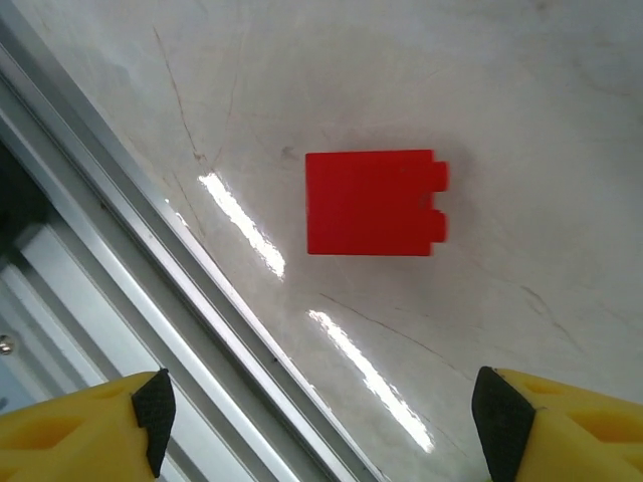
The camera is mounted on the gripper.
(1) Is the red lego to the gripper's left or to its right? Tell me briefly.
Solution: I'd say right.
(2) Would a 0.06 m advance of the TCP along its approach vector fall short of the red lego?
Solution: no
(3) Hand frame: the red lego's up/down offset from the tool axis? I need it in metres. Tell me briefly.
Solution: Go 0.03 m up.
